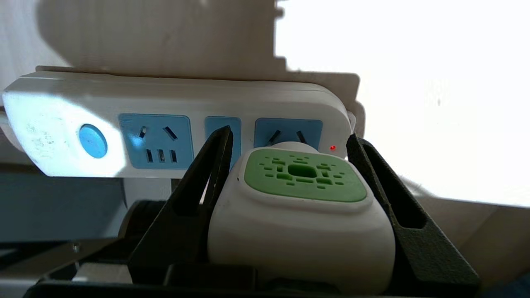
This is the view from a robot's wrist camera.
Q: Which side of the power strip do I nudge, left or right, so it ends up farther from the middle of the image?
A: right
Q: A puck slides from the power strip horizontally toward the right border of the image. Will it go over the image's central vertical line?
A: yes
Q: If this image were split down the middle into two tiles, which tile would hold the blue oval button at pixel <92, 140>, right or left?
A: left
